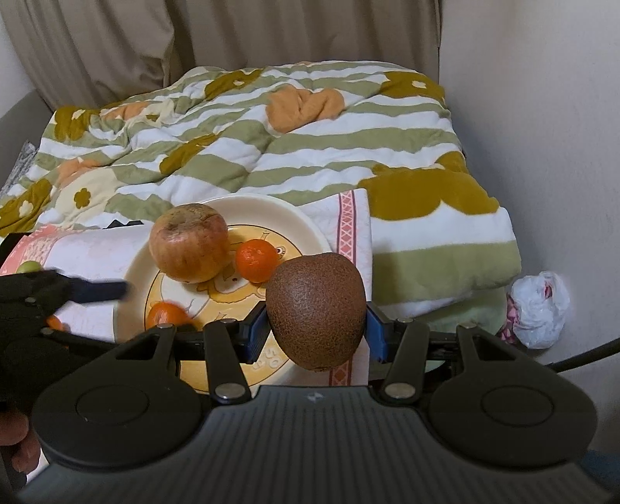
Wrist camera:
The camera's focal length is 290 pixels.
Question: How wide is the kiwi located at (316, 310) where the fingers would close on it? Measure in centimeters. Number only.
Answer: 4.3

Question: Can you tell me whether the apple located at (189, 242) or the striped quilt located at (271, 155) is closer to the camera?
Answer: apple

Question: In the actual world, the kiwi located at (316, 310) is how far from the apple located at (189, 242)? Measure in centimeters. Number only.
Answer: 13.7

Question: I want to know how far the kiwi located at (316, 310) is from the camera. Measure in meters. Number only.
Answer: 0.118

